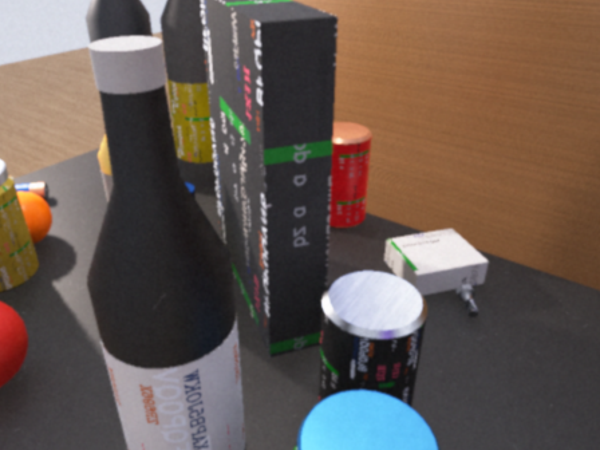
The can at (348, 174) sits 24.6 in from the camera.
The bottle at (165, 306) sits 9.5 in from the camera.
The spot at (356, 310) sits 14.2 in from the camera.
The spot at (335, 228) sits 26.4 in from the camera.
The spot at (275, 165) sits 14.8 in from the camera.
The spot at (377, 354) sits 13.8 in from the camera.
